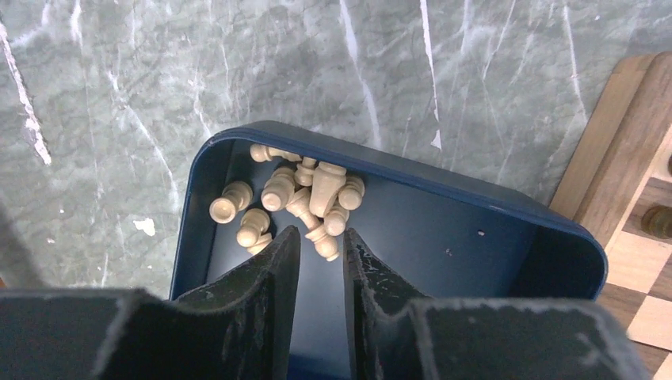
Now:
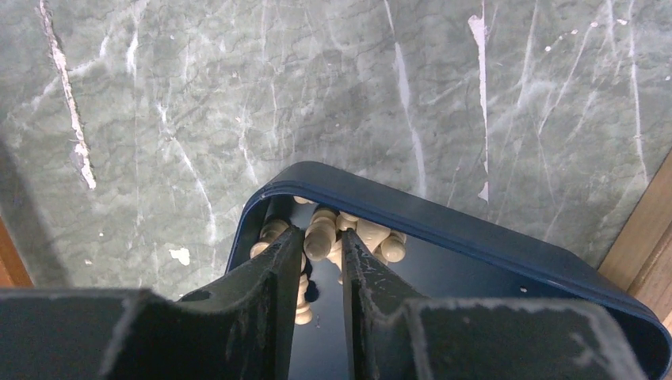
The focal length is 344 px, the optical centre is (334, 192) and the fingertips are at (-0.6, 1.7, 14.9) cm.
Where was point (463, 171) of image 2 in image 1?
[414, 120]
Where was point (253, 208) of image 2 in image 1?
[203, 158]
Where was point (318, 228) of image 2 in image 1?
[276, 182]
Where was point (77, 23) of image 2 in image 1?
out of view
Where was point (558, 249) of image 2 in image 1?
[511, 191]
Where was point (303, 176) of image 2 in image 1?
[256, 126]
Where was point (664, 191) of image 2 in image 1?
[600, 126]
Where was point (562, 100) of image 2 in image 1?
[502, 45]
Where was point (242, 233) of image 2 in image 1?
[194, 187]
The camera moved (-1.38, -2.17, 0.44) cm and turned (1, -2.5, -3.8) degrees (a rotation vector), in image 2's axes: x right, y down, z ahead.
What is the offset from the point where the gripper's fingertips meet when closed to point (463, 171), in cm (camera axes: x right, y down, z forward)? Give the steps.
Same point in image 1: (414, 120)
Lens distortion: small
Without the rotation = (414, 120) rotated by (-1, 2.5, 3.8) degrees = (434, 131)
Parallax in y = 131 − 171 = -40 px
Pixels from centre = 131 − 192 = -61 px
Depth = (focal length × move down − pixels from centre × move ahead) ÷ parallax = (344 × (-2.17) − (-61) × 0.44) ÷ (-40) = (-746.48 − (-26.84)) ÷ (-40) = -719.64 ÷ (-40) = 18.0 cm
Right of the camera = (x − centre x) × depth ÷ focal length = (463 − 334) × 18.0 ÷ 344 = 6.8 cm
Down from the camera = (y − centre y) × depth ÷ focal length = (171 − 192) × 18.0 ÷ 344 = -1.1 cm
From the fingertips = (right, down, depth) − fingertips = (6.8, -1.1, 18.0) − (-0.6, 1.7, 14.9) = (7.4, -2.8, 3.1) cm
If I closed now, would that point be between the fingertips? no
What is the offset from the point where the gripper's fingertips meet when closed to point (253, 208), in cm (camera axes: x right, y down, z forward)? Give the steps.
Same point in image 1: (203, 158)
Lens distortion: small
Without the rotation = (203, 158) rotated by (-1, 2.5, 3.8) degrees = (222, 157)
Parallax in y = 157 − 208 = -51 px
Pixels from centre = 157 − 192 = -35 px
Depth = (focal length × move down − pixels from centre × move ahead) ÷ parallax = (344 × (-2.17) − (-35) × 0.44) ÷ (-51) = (-746.48 − (-15.4)) ÷ (-51) = -731.08 ÷ (-51) = 14.3 cm
Right of the camera = (x − centre x) × depth ÷ focal length = (253 − 334) × 14.3 ÷ 344 = -3.4 cm
Down from the camera = (y − centre y) × depth ÷ focal length = (208 − 192) × 14.3 ÷ 344 = 0.7 cm
From the fingertips = (right, down, depth) − fingertips = (-3.4, 0.7, 14.3) − (-0.6, 1.7, 14.9) = (-2.8, -1.0, -0.6) cm
If I closed now, would that point be between the fingertips? maybe
